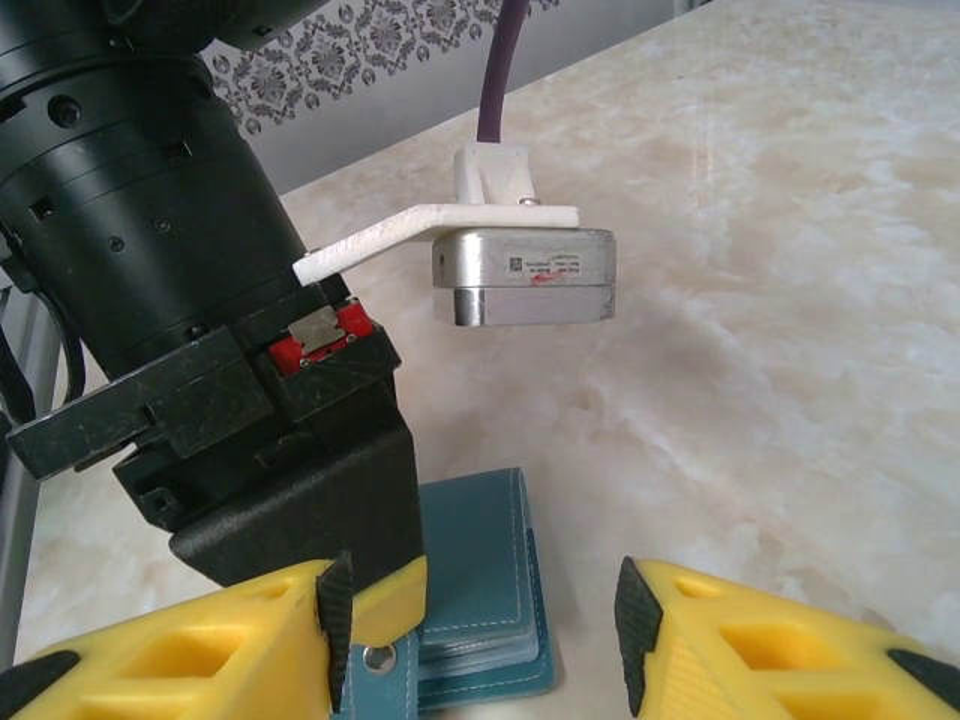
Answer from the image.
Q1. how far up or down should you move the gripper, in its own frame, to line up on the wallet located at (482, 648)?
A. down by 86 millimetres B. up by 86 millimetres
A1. A

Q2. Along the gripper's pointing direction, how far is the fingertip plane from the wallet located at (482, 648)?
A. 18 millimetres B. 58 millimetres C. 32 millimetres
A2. B

